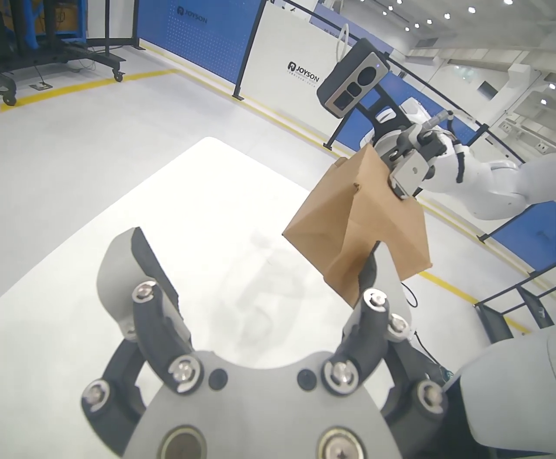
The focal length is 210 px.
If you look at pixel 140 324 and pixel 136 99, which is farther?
pixel 136 99

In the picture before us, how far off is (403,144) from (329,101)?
0.088 metres

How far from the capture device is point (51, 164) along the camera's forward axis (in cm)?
103.8

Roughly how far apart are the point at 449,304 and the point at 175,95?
10.738 feet

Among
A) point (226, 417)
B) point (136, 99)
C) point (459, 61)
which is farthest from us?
point (459, 61)

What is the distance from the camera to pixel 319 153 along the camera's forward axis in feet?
8.755

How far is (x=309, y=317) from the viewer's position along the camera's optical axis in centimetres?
37.6

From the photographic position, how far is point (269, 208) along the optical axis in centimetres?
52.7

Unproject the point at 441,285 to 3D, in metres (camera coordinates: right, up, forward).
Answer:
(1.595, -0.474, 1.816)

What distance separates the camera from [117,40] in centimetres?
235.6

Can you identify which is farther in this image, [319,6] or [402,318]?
[319,6]

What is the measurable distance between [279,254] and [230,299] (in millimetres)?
154

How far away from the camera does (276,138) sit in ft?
8.052

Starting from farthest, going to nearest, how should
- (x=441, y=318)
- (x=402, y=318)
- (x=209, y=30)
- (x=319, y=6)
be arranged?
1. (x=319, y=6)
2. (x=209, y=30)
3. (x=441, y=318)
4. (x=402, y=318)

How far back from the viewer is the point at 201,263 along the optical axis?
349mm

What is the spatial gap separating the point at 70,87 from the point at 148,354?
8.024ft

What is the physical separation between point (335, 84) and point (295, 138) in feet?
8.996

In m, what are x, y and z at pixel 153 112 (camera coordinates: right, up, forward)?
(-0.975, 1.052, 1.758)

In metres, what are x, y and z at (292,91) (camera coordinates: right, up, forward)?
(0.337, 1.824, 2.613)

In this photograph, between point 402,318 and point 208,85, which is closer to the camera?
point 402,318

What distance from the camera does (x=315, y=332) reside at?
36.2cm

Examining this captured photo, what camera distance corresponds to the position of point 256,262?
0.403 metres

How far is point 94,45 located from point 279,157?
2.454m
